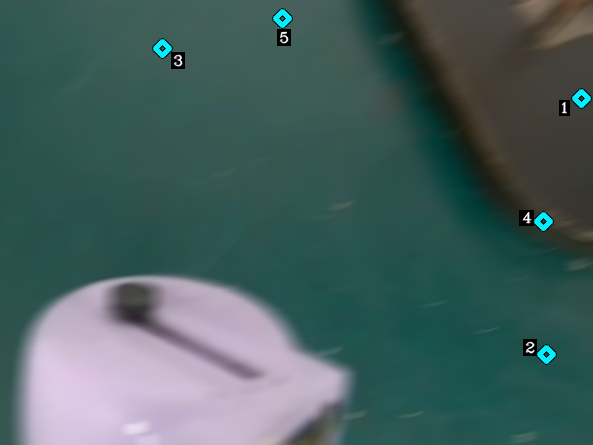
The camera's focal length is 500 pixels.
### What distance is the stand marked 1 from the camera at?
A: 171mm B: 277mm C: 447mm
B

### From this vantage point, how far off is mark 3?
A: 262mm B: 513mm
A

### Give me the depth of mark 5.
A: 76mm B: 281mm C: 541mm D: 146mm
B

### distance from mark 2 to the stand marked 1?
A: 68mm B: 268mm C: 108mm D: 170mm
C

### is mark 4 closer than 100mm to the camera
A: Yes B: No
B

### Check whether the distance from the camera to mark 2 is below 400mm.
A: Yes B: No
A

